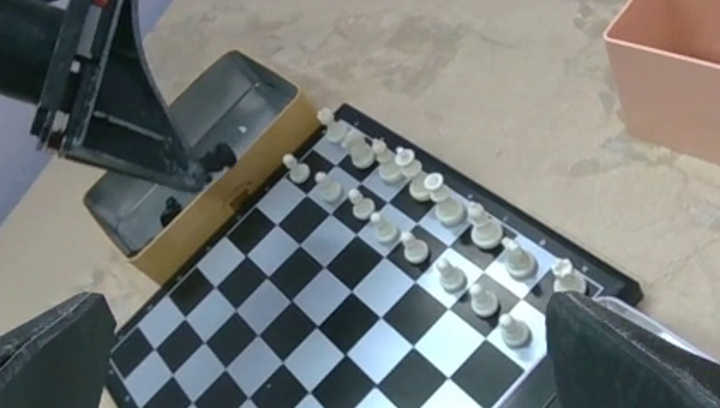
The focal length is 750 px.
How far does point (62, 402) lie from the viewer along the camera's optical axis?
0.119 meters

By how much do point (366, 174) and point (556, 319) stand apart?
1.326 feet

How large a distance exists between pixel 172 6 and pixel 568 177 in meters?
0.533

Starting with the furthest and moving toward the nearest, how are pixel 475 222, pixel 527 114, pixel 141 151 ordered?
pixel 527 114 > pixel 475 222 > pixel 141 151

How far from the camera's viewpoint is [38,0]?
0.394m

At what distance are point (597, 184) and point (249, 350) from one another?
0.829 ft

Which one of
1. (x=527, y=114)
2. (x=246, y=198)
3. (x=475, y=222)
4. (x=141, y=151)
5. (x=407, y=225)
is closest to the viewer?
(x=141, y=151)

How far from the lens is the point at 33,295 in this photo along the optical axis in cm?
65.8

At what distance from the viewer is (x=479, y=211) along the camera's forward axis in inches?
17.84

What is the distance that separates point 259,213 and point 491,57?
0.706 ft

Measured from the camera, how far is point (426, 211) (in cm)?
50.4

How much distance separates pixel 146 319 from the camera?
1.831 ft

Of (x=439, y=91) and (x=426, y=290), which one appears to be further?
(x=439, y=91)

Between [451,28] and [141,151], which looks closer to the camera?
[141,151]

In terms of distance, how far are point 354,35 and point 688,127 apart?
31.9 centimetres

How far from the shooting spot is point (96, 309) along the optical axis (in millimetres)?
139

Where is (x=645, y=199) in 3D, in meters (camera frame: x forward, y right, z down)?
(0.461, 0.174, -0.002)

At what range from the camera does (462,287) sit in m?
0.458

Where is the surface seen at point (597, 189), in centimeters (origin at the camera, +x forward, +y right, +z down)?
(47.8, 15.0, -0.9)

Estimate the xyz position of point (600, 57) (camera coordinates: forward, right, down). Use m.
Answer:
(0.539, 0.171, -0.104)

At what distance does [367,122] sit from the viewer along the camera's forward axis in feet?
1.896

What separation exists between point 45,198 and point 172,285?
0.250 m

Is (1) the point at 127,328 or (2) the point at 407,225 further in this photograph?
(1) the point at 127,328
